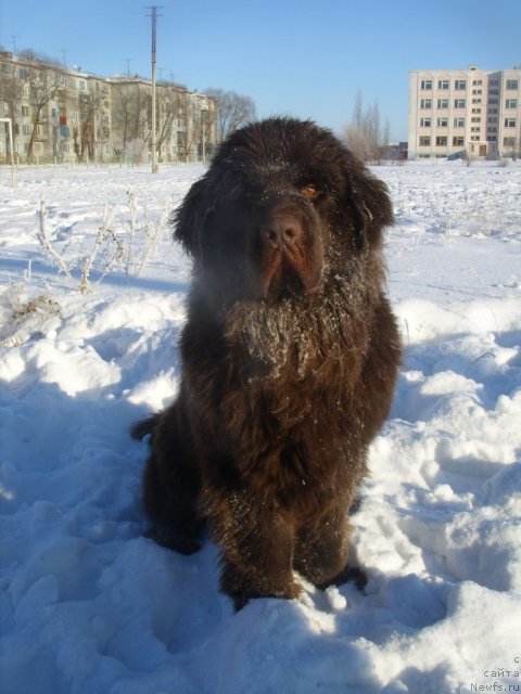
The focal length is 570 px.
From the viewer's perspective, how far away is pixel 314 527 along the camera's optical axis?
2281 millimetres

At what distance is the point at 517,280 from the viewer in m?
5.82

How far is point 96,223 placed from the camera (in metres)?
11.2

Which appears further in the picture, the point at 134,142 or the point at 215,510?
the point at 134,142

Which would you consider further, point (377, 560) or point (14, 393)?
point (14, 393)

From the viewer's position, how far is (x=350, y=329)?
2.12 m

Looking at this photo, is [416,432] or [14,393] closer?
[416,432]

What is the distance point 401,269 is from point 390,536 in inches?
181

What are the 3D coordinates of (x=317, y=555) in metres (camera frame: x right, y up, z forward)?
(0.23, -0.86, 2.34)

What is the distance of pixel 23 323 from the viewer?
5.03 meters

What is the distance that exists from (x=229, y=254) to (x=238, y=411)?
57cm

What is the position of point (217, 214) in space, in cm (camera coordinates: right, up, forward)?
(-16, 50, 213)

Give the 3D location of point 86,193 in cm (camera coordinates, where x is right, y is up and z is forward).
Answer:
(-562, 496, 1844)

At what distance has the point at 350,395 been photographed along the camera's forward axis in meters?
2.14

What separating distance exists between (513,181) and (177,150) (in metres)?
64.4

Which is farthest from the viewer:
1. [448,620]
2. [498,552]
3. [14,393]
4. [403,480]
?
[14,393]

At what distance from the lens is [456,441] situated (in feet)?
10.1

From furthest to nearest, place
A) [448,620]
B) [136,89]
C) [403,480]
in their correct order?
[136,89] > [403,480] > [448,620]

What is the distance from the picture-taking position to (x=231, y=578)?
2.19 metres

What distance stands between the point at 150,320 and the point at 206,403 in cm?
307

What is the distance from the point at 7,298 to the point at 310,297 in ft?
14.0

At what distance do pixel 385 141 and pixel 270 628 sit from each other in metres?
84.5

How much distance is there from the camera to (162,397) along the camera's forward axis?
3896 millimetres
